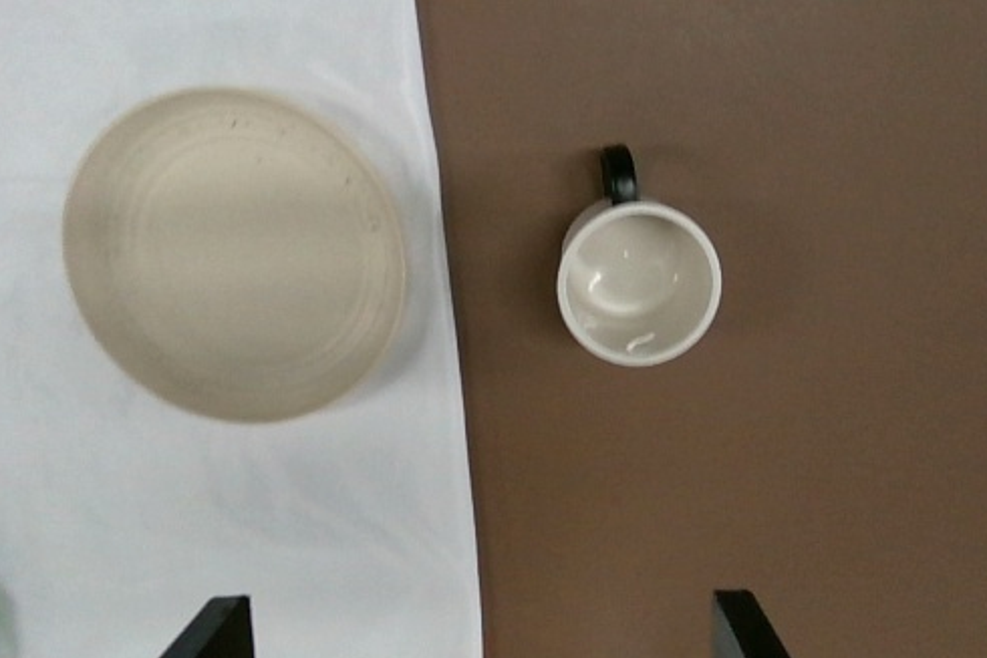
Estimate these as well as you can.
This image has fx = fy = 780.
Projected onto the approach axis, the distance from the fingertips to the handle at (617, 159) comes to 0.333 m.
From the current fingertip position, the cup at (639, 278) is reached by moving 0.087 m right, 0.046 m up and 0.388 m forward.
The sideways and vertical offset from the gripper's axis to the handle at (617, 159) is 0.065 m right and 0.123 m up.
